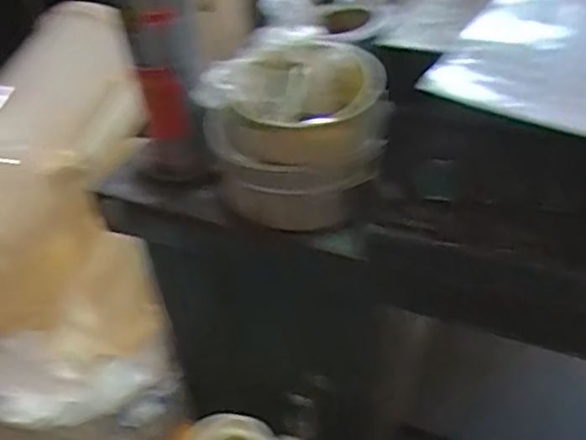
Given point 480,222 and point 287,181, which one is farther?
point 287,181

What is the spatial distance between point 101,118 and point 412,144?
13.38 inches

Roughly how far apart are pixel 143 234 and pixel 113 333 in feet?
0.679

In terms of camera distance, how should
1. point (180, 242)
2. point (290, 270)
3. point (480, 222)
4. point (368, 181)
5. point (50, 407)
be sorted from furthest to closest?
point (50, 407)
point (180, 242)
point (290, 270)
point (368, 181)
point (480, 222)

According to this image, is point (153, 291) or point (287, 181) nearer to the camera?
point (287, 181)

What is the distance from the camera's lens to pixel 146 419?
2.421 ft

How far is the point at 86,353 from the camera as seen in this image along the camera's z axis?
754 millimetres

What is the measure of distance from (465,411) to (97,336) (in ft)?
2.058

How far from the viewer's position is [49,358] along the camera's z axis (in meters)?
0.736

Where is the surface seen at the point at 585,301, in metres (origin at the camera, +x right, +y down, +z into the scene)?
(0.203, 0.056, 0.428)

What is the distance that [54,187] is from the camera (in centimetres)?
61.1

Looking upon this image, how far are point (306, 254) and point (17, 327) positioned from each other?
0.414m

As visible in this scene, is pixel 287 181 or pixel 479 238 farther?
pixel 287 181

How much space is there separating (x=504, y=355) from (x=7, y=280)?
2.426 ft

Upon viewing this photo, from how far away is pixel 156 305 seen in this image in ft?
2.383

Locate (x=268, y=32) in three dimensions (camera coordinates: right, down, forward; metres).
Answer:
(-0.019, -0.147, 0.484)

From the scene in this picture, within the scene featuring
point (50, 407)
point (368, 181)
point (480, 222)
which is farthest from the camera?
point (50, 407)

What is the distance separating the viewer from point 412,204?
17.45 inches

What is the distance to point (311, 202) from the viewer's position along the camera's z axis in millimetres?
493

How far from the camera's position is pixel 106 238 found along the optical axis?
0.631 m

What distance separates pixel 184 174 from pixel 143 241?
0.083 meters

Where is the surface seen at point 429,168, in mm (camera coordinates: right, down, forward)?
(96, -36, 433)

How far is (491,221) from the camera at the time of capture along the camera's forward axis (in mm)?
419
